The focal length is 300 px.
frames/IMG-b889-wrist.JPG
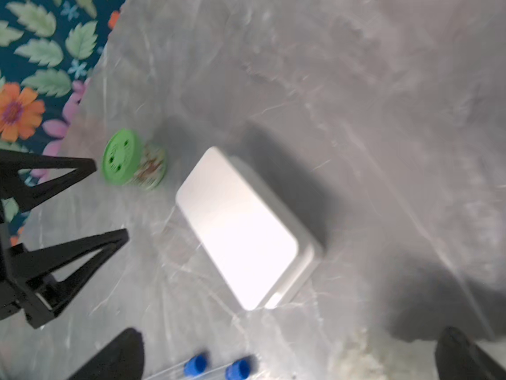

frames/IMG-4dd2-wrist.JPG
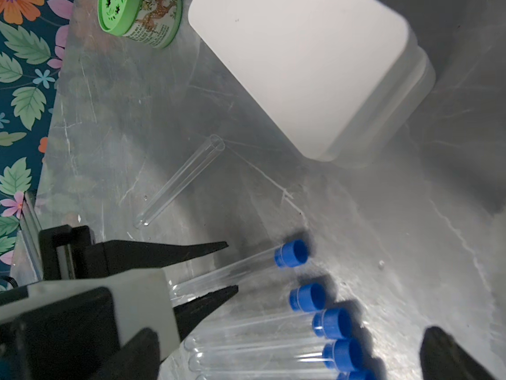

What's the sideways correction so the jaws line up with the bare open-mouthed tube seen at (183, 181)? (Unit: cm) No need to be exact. left 9
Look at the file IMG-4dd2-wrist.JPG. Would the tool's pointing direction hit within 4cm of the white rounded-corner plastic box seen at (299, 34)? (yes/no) no
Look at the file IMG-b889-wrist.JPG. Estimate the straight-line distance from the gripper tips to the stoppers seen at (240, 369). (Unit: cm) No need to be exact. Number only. 21
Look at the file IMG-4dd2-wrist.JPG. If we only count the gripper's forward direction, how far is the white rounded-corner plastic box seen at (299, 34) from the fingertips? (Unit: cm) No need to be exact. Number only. 9
